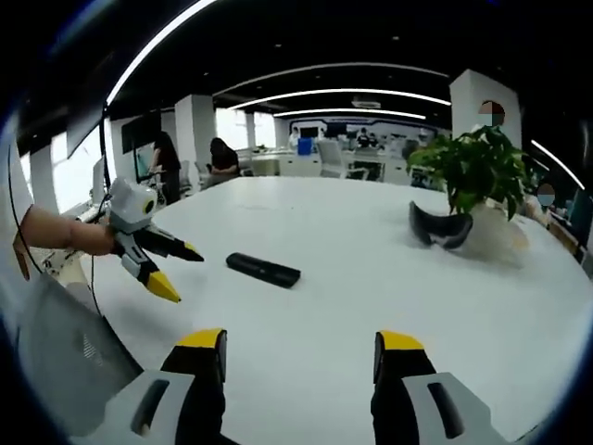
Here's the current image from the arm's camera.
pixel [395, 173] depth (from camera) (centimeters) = 217.6
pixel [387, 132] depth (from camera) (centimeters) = 449.5
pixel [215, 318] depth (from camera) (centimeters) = 24.5
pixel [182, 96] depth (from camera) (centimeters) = 239.7
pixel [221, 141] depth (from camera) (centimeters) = 216.4
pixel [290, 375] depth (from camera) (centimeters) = 17.1
